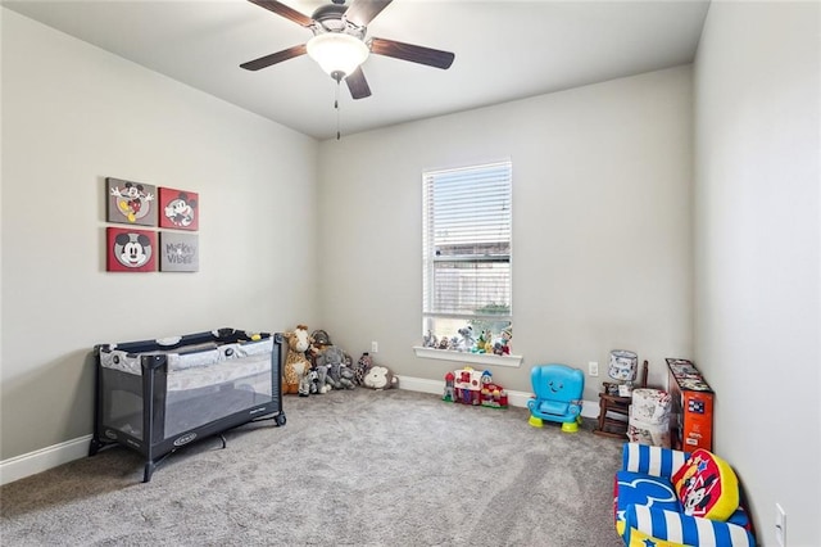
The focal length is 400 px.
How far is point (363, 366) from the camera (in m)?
4.180
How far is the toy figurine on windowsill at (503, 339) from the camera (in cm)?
362.5
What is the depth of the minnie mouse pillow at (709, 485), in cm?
164.9
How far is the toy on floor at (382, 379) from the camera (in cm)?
408.2
